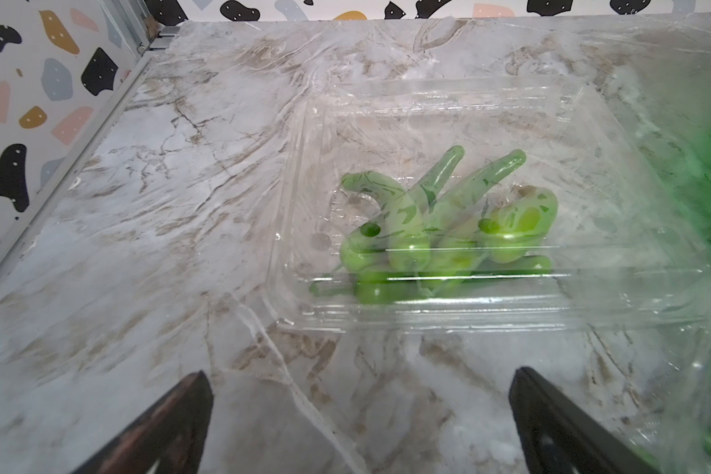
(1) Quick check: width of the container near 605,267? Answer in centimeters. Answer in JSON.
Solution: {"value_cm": 27.0}
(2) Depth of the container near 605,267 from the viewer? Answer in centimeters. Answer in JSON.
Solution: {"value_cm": 18.4}
